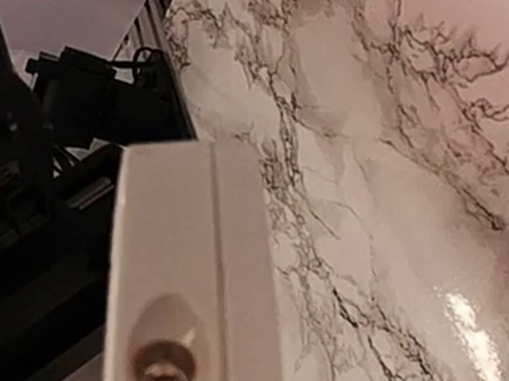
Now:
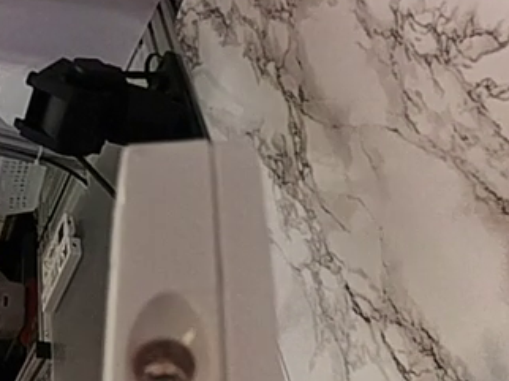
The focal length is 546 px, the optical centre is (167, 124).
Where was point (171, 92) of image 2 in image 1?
[158, 90]
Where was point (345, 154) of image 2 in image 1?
[337, 162]
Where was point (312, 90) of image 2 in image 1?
[305, 98]
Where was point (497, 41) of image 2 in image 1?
[493, 64]
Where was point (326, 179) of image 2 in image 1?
[317, 186]
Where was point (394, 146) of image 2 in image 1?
[387, 158]
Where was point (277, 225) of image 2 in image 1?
[265, 228]
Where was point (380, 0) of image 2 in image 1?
[378, 15]
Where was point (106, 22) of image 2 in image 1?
[94, 17]
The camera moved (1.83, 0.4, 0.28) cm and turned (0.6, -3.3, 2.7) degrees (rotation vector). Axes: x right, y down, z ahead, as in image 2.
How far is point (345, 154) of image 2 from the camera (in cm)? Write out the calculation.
Match in image 1: (337, 162)
Lens distortion: too large to triangulate
Depth by eye ≈ 32.3 cm
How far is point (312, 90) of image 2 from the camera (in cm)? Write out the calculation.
Match in image 1: (305, 98)
Lens distortion: small
With the camera's turn undone = (305, 98) rotated by (-0.6, 3.3, -2.7) degrees = (338, 96)
Disparity in x = 338 - 312 = 26 px
Pixels from centre = 338 - 167 = 171 px
Depth = (focal length * move right - pixels from centre * move ahead) / disparity = (546 * 1.83 - 171 * 0.28) / 26 = (999.18 - 47.88) / 26 = 951.3 / 26 = 36.6 cm
